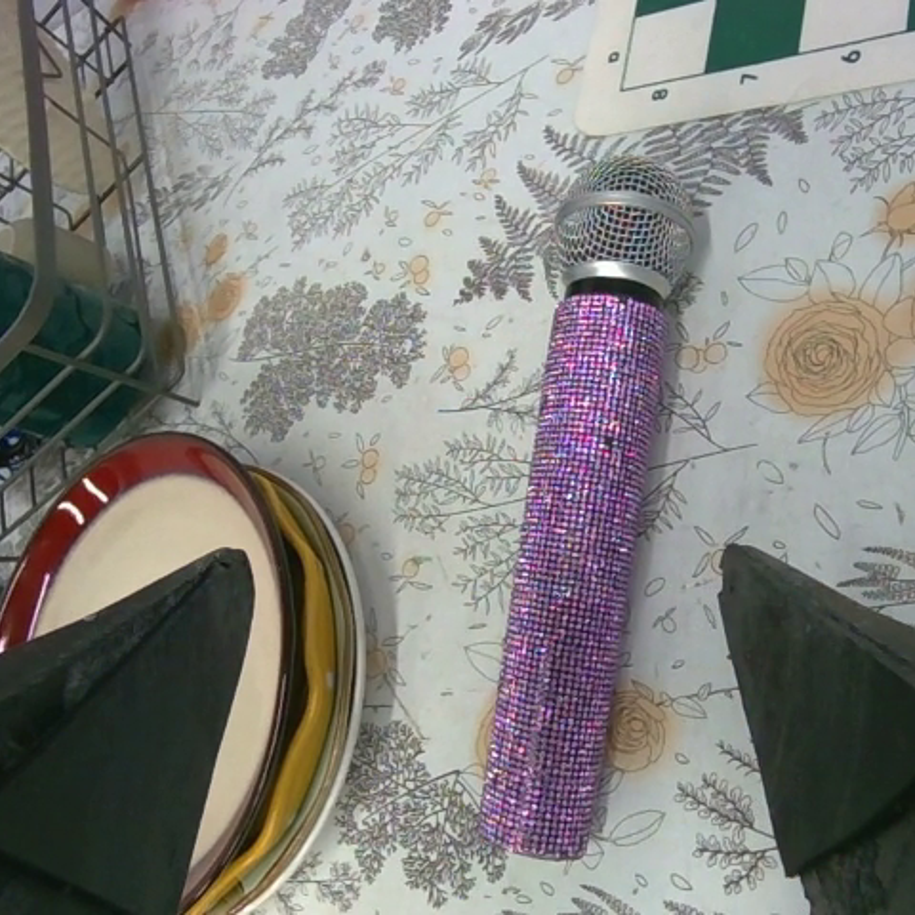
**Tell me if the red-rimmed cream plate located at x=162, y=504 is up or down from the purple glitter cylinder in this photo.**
Down

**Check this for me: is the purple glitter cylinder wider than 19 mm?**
Yes

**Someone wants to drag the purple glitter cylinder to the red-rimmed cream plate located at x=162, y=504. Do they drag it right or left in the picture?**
Left

